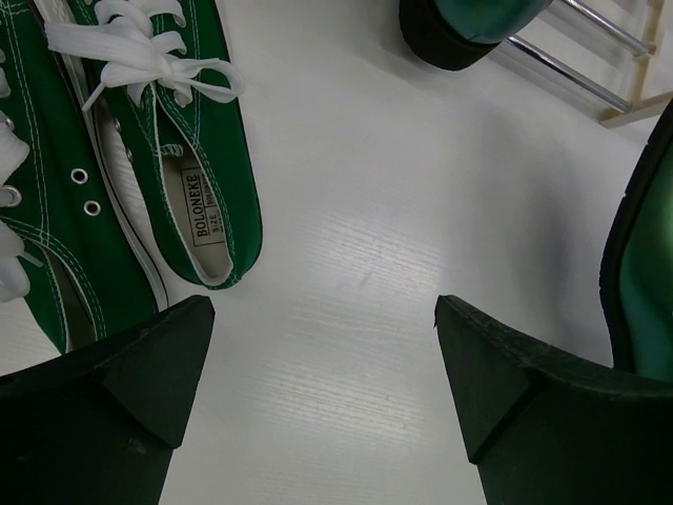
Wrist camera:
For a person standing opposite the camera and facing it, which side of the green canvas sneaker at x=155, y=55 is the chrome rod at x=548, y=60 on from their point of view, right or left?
left
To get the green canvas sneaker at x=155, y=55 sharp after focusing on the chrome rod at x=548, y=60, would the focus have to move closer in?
yes
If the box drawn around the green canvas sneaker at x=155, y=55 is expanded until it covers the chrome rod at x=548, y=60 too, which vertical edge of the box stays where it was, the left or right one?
left
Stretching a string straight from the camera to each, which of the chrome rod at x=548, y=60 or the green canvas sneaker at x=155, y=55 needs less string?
the green canvas sneaker
